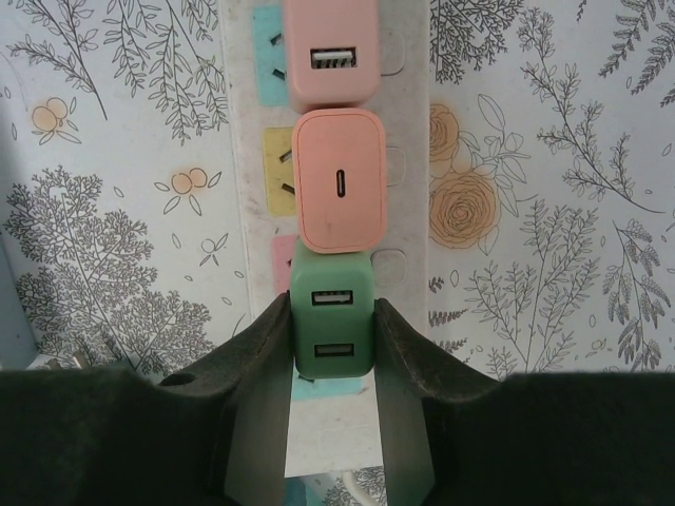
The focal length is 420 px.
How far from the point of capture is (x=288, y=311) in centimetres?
12.5

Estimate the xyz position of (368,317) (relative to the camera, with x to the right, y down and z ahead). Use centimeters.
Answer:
(0.9, 2.0, 12.7)

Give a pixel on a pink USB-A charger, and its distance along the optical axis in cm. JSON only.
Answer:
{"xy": [330, 53], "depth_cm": 11.0}

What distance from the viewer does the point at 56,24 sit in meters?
0.168

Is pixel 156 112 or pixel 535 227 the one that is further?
pixel 535 227

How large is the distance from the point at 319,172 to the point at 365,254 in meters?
0.029

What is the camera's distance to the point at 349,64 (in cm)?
11.2

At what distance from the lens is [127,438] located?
0.112ft

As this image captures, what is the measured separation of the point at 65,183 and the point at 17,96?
39mm

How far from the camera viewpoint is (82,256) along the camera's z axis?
0.640 feet

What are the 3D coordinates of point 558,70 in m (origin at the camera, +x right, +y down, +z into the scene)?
(0.104, -0.086, 0.195)

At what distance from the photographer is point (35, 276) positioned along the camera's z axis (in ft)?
0.640

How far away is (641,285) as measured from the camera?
0.768 ft

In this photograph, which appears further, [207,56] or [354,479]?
[354,479]

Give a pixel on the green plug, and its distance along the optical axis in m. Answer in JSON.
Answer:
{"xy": [333, 337], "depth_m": 0.127}

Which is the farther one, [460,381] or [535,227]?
[535,227]

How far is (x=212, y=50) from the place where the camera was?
0.581ft

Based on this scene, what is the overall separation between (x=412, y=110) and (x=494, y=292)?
115 millimetres

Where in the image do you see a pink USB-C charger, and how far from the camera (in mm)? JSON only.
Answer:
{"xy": [338, 179], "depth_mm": 119}

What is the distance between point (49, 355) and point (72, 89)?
0.130 metres
